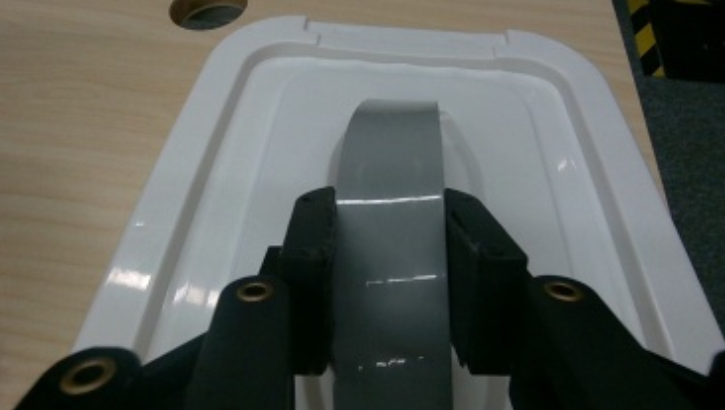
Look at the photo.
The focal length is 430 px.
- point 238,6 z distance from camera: 27.2 centimetres.
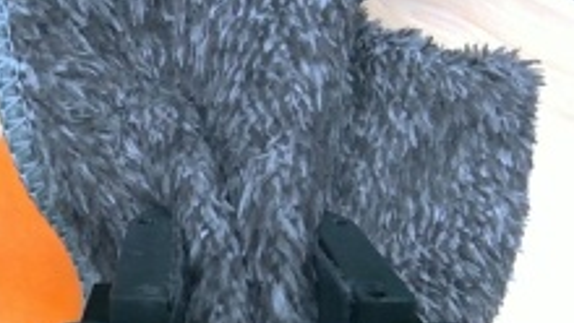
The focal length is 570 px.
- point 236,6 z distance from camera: 10.9 centimetres.
